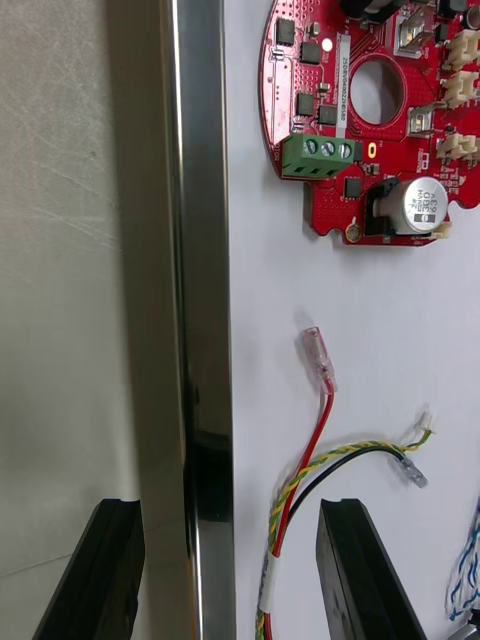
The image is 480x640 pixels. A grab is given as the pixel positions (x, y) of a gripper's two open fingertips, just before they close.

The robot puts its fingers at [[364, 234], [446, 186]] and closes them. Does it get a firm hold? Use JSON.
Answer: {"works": false, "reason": "blocked"}

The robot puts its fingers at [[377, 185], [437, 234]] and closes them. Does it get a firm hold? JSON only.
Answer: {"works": false, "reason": "blocked"}

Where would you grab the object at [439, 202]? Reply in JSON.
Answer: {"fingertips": [[394, 280], [423, 134]]}

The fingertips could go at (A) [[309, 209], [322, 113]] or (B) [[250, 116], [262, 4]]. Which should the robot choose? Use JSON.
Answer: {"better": "A", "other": "misses"}

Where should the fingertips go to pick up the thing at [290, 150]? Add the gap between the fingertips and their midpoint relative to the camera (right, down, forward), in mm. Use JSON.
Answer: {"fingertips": [[302, 215], [316, 103]], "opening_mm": 33, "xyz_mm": [24, -48, 120]}

